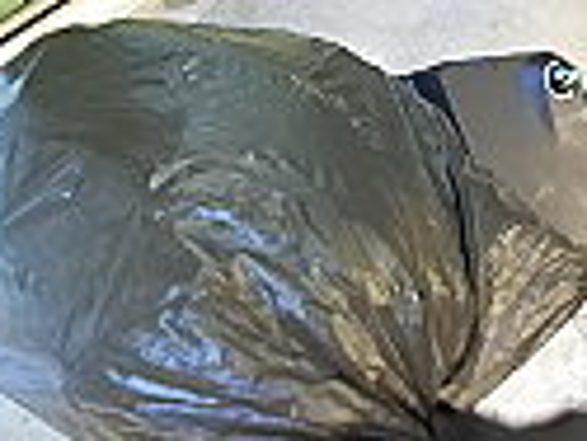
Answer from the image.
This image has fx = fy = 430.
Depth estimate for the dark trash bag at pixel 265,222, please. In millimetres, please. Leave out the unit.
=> 131
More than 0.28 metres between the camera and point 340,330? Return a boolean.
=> false
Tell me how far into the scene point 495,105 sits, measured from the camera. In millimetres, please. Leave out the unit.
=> 534
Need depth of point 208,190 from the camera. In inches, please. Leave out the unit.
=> 5.6
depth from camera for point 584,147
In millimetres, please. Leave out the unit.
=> 547
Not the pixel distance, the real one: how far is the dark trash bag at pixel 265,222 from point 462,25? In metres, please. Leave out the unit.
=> 1.042
